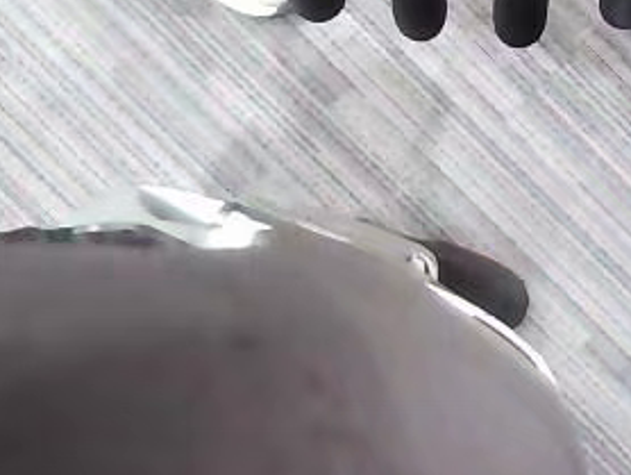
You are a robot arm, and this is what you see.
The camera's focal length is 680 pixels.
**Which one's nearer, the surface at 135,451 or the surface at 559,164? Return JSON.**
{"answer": "surface at 135,451"}

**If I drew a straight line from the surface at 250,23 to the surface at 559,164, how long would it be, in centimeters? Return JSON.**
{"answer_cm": 30.4}

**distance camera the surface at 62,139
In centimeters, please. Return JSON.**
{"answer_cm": 66.6}

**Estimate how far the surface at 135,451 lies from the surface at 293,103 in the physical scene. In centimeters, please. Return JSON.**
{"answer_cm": 55.6}

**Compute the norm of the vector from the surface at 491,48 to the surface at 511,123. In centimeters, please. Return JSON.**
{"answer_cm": 7.2}

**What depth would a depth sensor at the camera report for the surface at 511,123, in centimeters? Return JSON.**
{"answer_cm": 60.2}

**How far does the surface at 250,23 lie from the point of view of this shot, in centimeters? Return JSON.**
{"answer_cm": 63.9}

